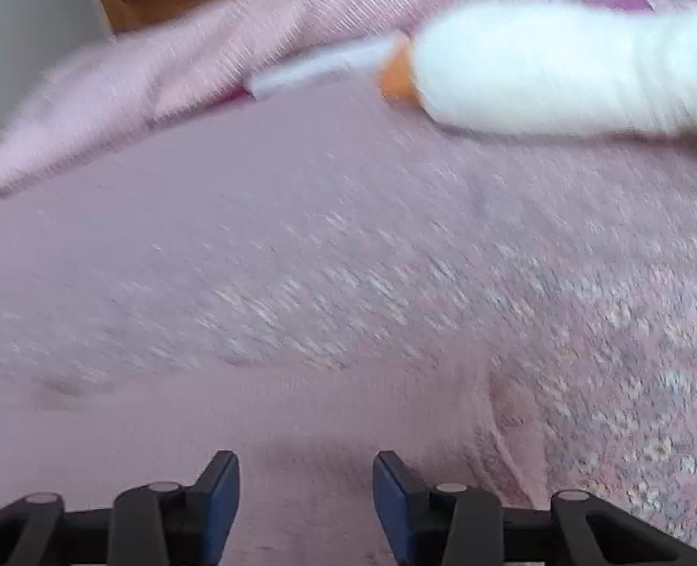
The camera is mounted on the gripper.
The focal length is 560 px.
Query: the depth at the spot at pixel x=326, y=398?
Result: About 225 mm.
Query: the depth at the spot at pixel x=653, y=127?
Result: About 340 mm.
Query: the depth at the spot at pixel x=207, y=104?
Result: About 913 mm.
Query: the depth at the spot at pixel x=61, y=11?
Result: About 2568 mm.
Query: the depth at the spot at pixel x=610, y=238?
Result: About 277 mm.
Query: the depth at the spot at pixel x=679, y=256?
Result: About 249 mm.
